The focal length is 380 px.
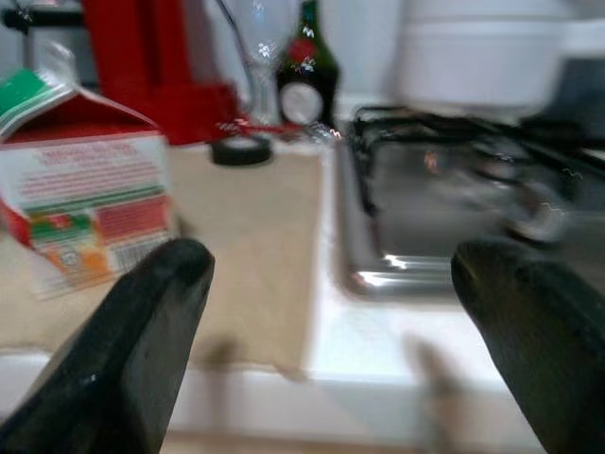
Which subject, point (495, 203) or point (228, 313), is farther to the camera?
point (495, 203)

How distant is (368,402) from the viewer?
0.138 m

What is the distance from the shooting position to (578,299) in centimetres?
6.4

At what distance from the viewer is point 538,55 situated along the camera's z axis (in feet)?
1.243

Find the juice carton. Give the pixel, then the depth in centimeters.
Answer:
(80, 189), 16.7 centimeters

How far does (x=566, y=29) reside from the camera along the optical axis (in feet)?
1.233

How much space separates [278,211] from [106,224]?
0.420 feet

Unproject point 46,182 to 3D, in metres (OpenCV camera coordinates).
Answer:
(-0.106, -0.017, 0.159)

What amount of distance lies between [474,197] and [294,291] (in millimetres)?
174

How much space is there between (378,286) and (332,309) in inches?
0.98

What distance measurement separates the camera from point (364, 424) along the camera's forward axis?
14.2 centimetres

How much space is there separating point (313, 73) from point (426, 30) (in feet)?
0.525

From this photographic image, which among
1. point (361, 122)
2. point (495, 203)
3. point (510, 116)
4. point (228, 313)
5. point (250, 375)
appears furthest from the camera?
point (361, 122)

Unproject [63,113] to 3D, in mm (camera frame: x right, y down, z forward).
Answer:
(-98, -46, 159)

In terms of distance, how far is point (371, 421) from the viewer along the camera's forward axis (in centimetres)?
14.1

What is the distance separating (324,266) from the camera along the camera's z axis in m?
0.212

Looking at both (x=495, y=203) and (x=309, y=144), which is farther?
(x=309, y=144)

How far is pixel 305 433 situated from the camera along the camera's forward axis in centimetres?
14.7
